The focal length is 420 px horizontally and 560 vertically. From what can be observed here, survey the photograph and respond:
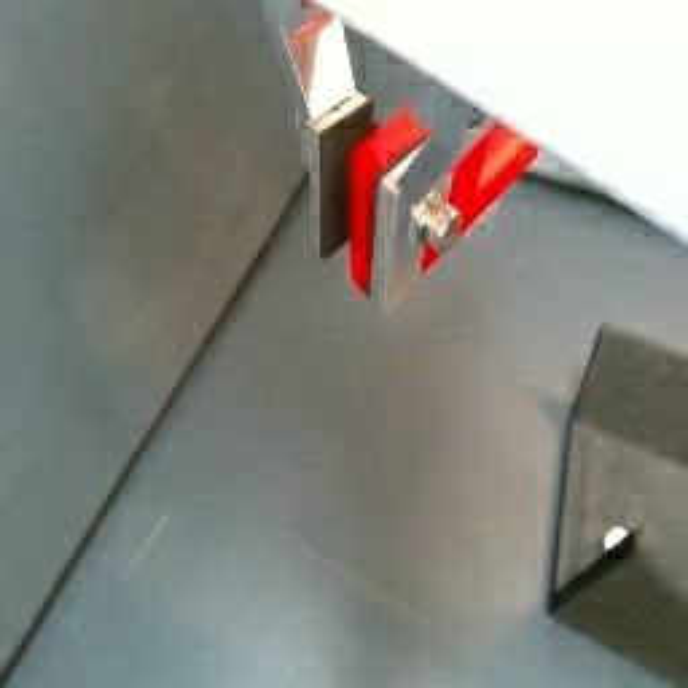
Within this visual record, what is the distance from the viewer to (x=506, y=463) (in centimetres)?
22.0

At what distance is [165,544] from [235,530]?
0.04 metres

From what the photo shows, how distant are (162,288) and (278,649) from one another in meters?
0.15

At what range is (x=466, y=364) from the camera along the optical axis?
248 mm

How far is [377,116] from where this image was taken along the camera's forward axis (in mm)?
347

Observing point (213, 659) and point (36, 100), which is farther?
point (36, 100)

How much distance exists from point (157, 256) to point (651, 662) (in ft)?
0.91

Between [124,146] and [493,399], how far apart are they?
23.2 cm

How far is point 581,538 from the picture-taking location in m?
0.20

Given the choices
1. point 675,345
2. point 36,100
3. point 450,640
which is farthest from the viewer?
point 675,345

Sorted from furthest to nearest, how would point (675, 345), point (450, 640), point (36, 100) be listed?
point (675, 345), point (36, 100), point (450, 640)

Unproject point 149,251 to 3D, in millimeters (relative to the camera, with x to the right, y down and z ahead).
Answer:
(-106, -41, 237)

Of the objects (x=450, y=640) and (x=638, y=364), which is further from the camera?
(x=638, y=364)

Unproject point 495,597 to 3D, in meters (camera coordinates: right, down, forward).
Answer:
(0.073, 0.086, 0.191)

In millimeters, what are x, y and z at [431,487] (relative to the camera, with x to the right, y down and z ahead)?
(49, 54, 216)

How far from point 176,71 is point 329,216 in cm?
17.4

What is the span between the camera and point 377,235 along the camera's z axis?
0.419 feet

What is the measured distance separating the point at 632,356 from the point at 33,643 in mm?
303

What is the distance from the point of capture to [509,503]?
0.21 meters

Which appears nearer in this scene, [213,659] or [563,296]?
[213,659]

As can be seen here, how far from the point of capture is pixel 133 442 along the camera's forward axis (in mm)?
222

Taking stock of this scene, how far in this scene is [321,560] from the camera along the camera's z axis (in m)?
0.20

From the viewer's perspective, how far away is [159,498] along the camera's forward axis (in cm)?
21.9
